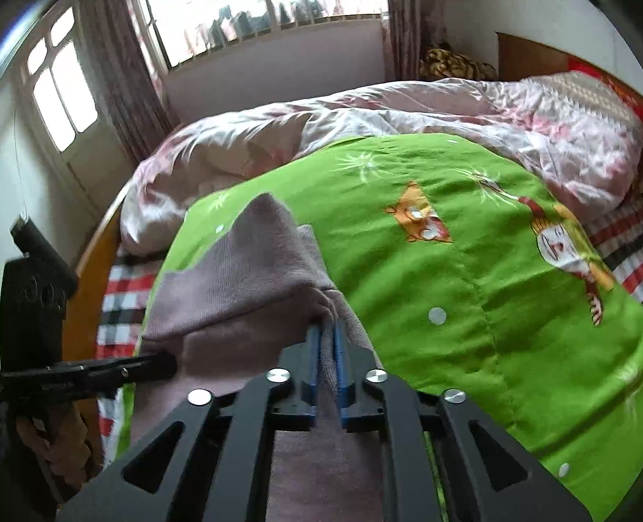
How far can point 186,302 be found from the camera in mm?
152

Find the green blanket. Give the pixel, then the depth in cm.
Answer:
[445, 262], 14.1 cm

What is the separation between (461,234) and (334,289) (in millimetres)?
95

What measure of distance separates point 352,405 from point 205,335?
0.098 meters

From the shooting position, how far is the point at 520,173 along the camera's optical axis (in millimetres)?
188

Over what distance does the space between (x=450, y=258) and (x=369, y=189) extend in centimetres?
8.7

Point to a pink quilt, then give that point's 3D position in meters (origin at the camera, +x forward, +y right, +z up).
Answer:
(322, 126), at (0.462, 0.002, 0.274)

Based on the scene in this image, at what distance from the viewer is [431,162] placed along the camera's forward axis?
0.709ft

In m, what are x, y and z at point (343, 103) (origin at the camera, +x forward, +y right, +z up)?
(0.680, 0.068, 0.496)

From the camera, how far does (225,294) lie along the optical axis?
0.136 meters

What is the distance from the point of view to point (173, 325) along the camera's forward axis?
142mm

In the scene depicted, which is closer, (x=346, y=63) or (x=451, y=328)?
(x=451, y=328)

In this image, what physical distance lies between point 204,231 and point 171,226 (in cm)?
30.7

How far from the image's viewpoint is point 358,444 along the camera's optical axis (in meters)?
0.081

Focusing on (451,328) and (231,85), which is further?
(231,85)

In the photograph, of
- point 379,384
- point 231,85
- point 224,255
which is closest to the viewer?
point 379,384

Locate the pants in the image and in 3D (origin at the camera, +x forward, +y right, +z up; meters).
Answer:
(240,282), at (0.133, -0.044, -0.012)

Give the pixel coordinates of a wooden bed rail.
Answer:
[86, 282]

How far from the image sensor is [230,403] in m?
0.073

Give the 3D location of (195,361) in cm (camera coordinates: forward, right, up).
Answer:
(13.2, -7.7, -6.1)

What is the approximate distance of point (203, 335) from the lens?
13.1 cm
